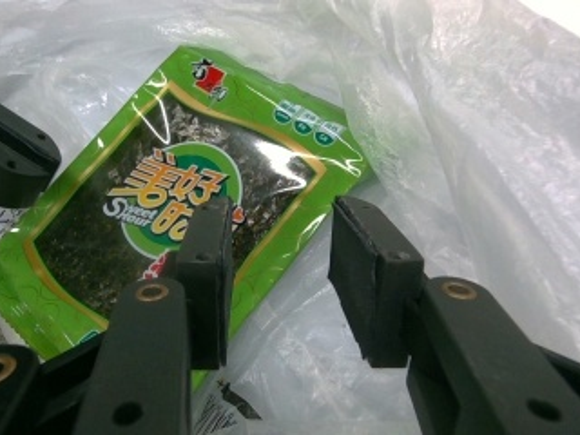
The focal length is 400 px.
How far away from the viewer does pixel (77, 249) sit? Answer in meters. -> 0.150m.
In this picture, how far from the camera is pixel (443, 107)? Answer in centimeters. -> 17.0cm.
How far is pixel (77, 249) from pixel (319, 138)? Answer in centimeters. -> 10.4cm.
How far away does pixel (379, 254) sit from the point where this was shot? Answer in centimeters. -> 7.5cm.
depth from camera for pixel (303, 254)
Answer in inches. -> 6.0in.
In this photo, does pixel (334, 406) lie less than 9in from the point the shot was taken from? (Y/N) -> Y.
